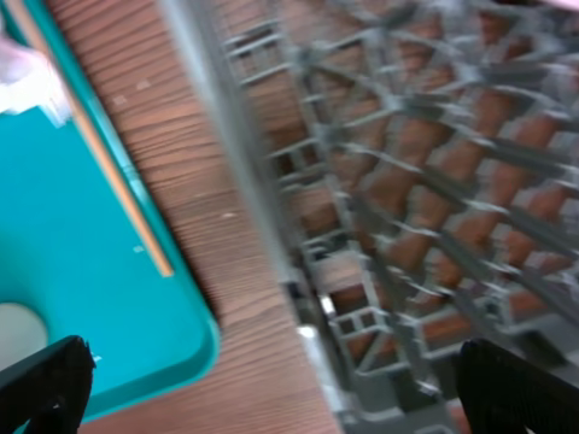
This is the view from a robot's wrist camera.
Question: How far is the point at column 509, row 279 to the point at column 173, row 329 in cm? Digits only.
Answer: 27.5

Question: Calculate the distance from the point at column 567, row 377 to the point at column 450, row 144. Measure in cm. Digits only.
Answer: 17.8

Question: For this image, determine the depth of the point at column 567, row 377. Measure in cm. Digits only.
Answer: 27.2

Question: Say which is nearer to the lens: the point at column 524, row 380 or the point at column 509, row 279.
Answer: point at column 524, row 380

